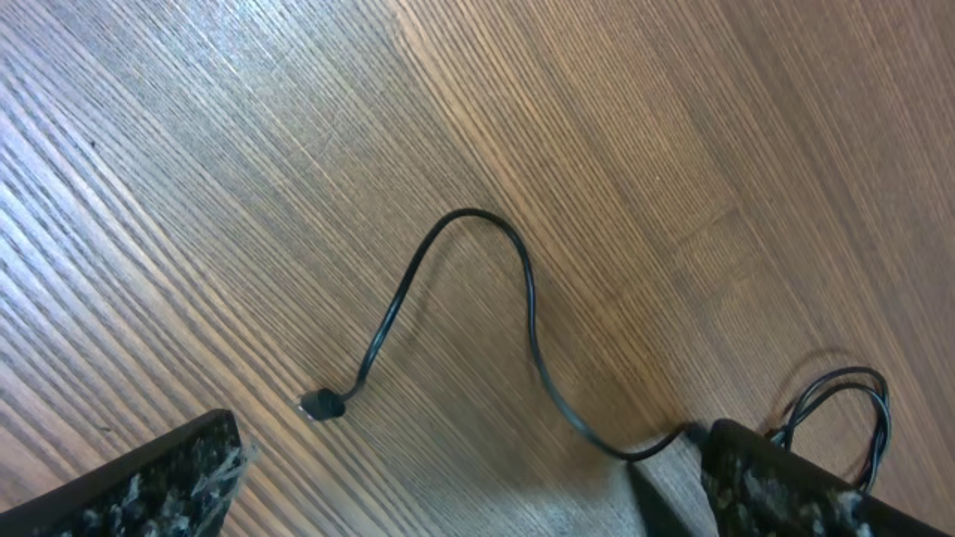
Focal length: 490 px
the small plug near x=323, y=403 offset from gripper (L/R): Left: 2.8 inches.
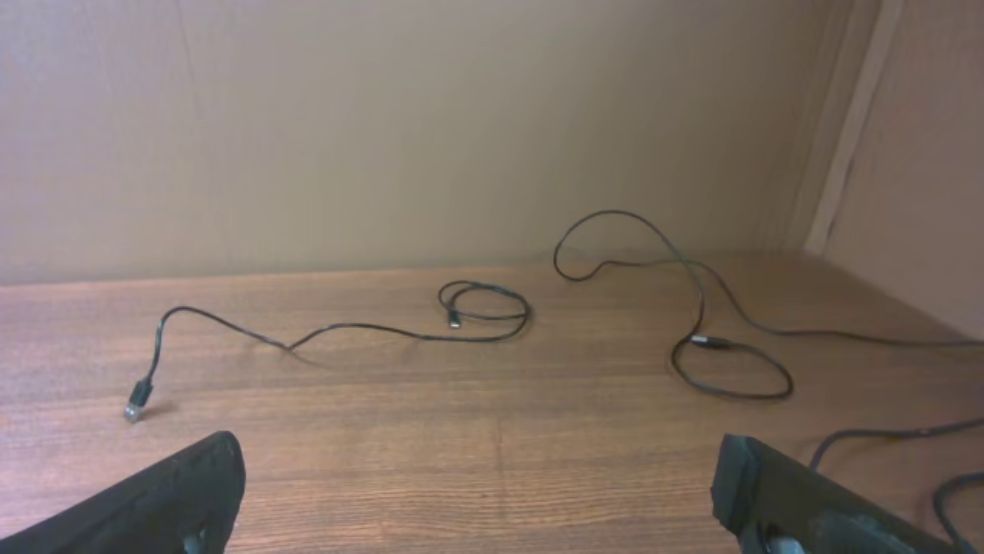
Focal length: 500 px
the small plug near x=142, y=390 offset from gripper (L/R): Left: 10.5 inches.
